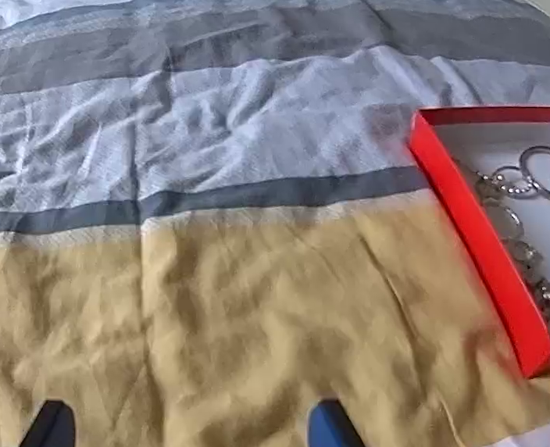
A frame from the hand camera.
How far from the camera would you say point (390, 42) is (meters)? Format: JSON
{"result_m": 0.494}
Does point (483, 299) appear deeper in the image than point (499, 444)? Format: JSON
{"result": true}
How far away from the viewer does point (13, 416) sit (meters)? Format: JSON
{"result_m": 0.189}
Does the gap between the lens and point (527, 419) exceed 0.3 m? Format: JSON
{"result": false}
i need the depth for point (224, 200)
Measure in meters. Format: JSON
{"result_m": 0.316}
